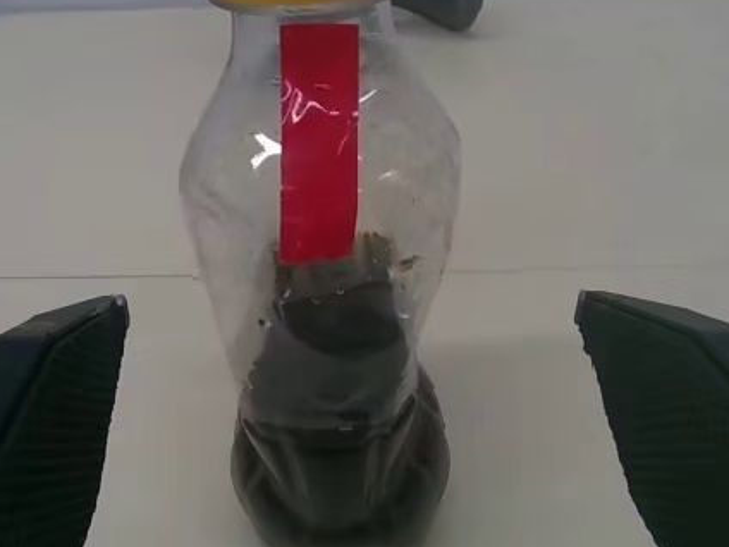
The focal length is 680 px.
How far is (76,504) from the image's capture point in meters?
0.077

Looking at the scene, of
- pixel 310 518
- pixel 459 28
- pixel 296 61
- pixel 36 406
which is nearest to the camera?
pixel 36 406

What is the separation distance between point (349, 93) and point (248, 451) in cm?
9.7

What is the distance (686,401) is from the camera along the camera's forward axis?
0.078 m

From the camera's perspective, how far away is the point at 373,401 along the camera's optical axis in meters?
0.142

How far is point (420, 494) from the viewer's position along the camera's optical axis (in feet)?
0.552

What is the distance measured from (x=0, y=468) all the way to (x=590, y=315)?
78mm

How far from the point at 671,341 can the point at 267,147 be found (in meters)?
0.065

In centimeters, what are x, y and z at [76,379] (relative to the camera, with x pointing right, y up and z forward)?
(-3.4, -1.2, 7.7)

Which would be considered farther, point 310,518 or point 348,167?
point 310,518

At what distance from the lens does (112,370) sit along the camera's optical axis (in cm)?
9.2

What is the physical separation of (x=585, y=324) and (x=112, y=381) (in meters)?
0.068

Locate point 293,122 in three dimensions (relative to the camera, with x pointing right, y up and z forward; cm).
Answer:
(-1.2, 2.4, 10.7)

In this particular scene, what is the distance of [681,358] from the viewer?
3.12 inches

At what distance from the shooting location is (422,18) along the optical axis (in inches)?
19.81

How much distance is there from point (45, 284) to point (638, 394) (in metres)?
0.238

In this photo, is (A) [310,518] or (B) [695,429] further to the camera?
(A) [310,518]

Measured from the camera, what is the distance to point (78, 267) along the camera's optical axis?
272 mm

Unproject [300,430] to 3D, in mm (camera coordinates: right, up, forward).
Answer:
(-14, -33, 142)

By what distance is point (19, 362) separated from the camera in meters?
0.069

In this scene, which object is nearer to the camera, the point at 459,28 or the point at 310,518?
the point at 310,518

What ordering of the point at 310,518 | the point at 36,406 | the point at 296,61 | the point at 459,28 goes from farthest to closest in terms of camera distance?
the point at 459,28, the point at 310,518, the point at 296,61, the point at 36,406

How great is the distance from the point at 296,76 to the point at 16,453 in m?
0.068
